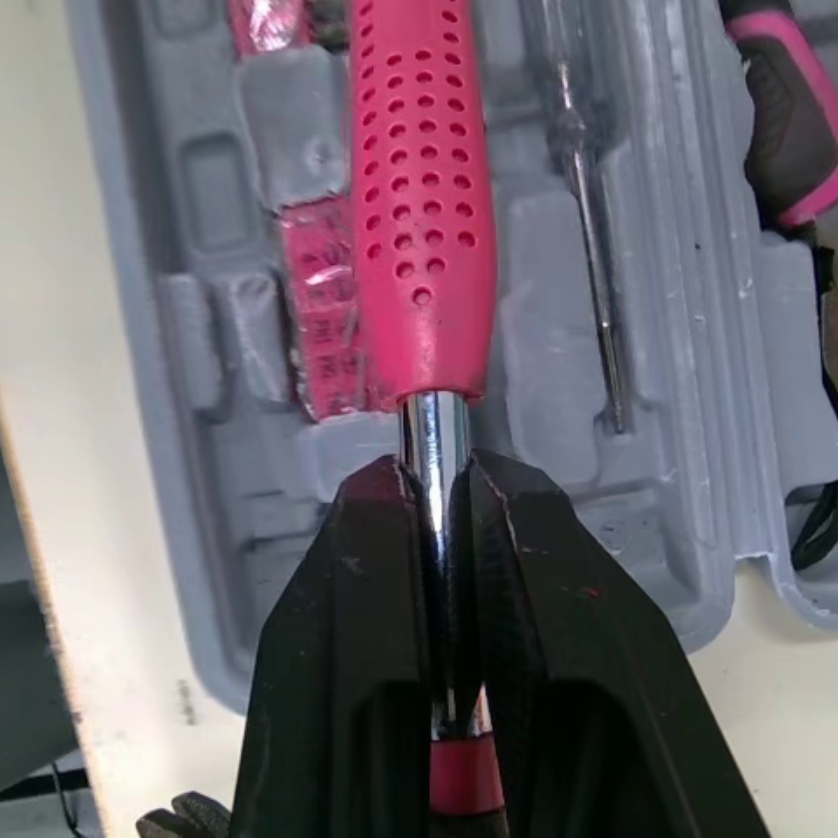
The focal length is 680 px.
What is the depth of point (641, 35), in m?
0.132
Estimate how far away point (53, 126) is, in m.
0.159
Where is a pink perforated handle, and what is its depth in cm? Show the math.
Location: (426, 269)
Edge pixels: (353, 200), (489, 196)
Size in the image = √((489 - 353)² + (200 - 196)²) = 136 px
Physical size ≈ 2.0 cm
Distance from the camera = focal length × physical size / size in the image = 680 × 2.0 / 136 = 10.0 cm
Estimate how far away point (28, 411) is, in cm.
16.6
